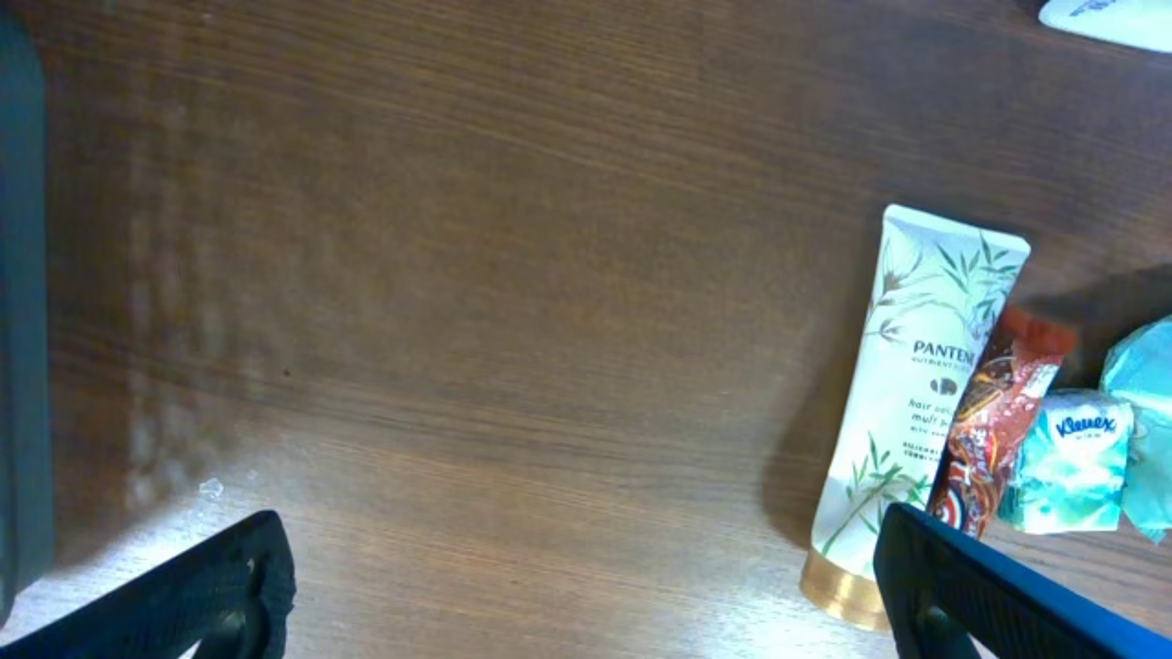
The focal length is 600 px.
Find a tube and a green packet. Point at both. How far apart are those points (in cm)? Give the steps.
Tube: pixel (949, 264), depth ≈ 29.5 cm
Green packet: pixel (1064, 493), depth ≈ 31.2 cm
Difference in the image plane ≈ 13.9 cm
Depth difference = 31.2 - 29.5 = 1.7 cm
Distance = sqrt(difference in the image plane^2 + depth difference^2) = sqrt(13.9^2 + 1.7^2) = 14.0 cm
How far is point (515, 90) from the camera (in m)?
0.298
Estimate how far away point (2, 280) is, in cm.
29.1
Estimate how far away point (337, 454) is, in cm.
33.7
